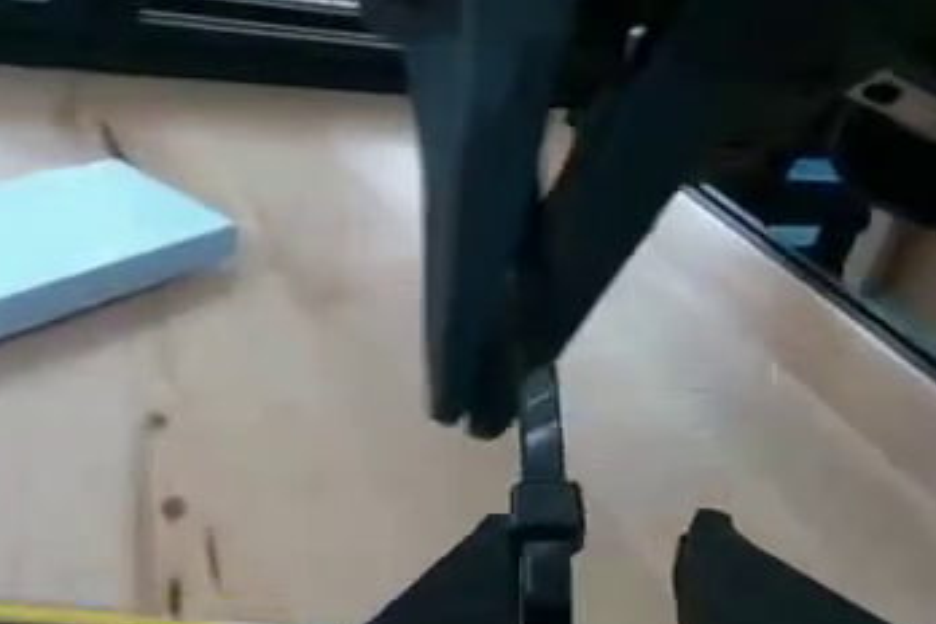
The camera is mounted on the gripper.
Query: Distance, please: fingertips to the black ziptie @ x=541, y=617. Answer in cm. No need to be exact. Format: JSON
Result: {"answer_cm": 2}
